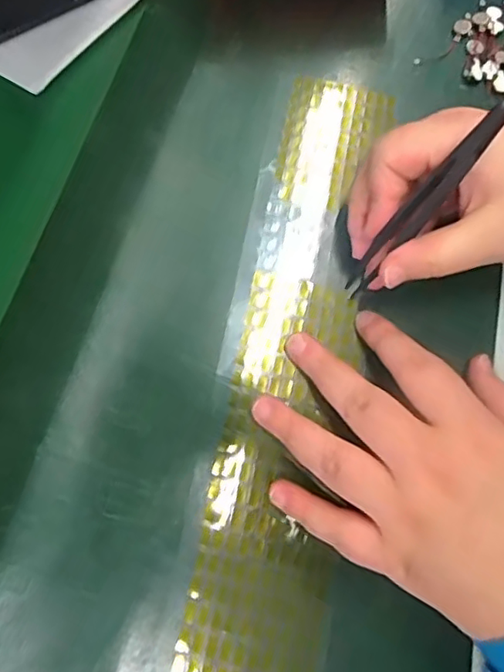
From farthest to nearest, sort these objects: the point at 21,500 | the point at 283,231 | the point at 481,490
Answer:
the point at 283,231
the point at 21,500
the point at 481,490

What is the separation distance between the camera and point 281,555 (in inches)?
10.92

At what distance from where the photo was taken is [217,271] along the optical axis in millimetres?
296

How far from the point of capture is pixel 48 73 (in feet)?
1.026

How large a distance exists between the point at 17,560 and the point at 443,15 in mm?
365

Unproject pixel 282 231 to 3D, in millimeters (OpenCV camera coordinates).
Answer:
(15, -56, 302)

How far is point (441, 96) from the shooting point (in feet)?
1.055

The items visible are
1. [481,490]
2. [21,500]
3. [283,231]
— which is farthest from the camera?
[283,231]

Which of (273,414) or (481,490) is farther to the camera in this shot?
(273,414)

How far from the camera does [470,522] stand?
23.7cm

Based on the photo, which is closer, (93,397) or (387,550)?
(387,550)

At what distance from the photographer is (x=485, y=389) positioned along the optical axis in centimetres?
28.0

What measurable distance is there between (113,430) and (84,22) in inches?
9.30

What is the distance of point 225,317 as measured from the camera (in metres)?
0.294

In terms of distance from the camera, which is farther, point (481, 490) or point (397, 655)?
point (397, 655)

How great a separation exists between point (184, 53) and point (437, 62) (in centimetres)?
14.7

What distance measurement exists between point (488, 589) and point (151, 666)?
0.138 meters

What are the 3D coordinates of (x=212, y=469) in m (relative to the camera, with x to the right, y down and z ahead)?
(-0.019, 0.059, 0.282)

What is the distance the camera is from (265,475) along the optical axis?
0.929 ft

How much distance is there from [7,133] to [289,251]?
7.01 inches

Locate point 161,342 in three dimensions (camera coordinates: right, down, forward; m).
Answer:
(-0.045, 0.002, 0.289)

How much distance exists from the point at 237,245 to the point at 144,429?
10.1cm

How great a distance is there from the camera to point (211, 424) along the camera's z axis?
0.939 ft
